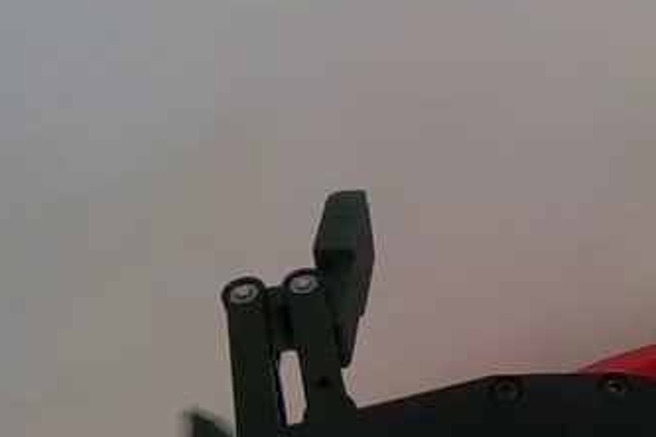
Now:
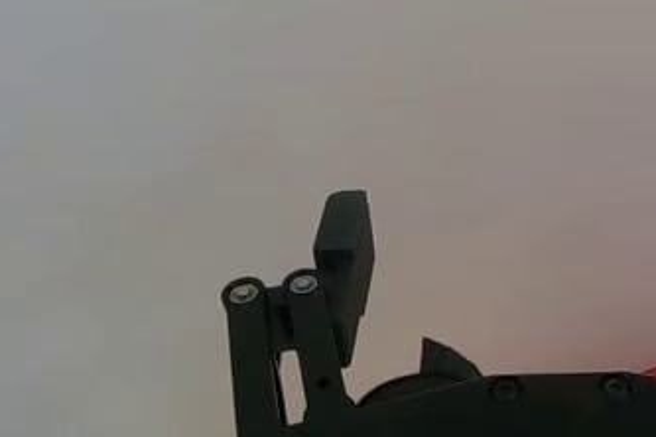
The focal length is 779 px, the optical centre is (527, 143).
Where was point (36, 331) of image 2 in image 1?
out of view
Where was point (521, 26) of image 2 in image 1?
[236, 48]
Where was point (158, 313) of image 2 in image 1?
out of view
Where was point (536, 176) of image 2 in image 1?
[270, 218]
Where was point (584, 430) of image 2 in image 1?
on the gripper
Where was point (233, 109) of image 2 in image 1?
out of view
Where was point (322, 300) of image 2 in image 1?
on the gripper
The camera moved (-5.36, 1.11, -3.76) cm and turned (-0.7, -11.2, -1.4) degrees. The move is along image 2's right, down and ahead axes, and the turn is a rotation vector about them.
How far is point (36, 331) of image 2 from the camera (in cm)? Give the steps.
Match in image 1: out of view, so can't triangulate
Estimated depth ≈ 34.4 cm
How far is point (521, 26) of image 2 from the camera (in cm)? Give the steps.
Match in image 1: (236, 48)
Lens distortion: small
Without the rotation = (236, 48) rotated by (0.7, 11.2, 1.4) degrees = (402, 38)
Parallax in x = 402 − 521 = -119 px
Pixels from centre = 402 − 527 = -125 px
Depth = (focal length × move right − pixels from centre × move ahead) / parallax = (779 × (-5.36) − (-125) × (-3.76)) / (-119) = (-4175.44 − 470) / (-119) = -4645.44 / (-119) = 39.0 cm
